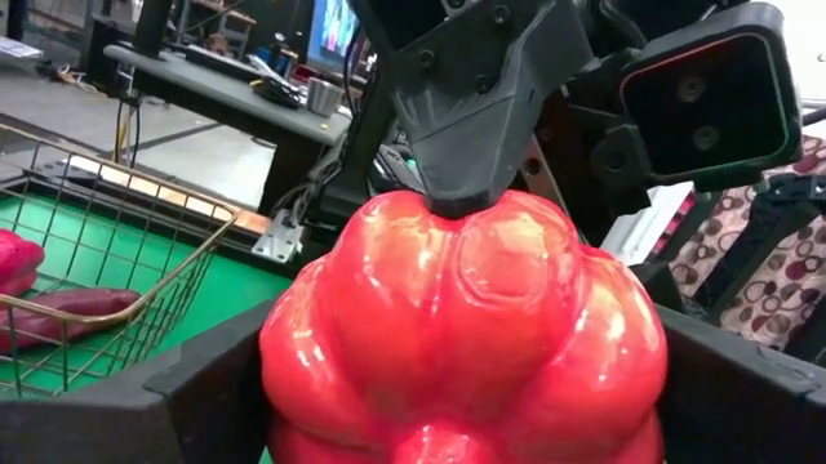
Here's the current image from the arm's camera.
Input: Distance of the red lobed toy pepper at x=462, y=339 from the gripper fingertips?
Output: approx 2 inches
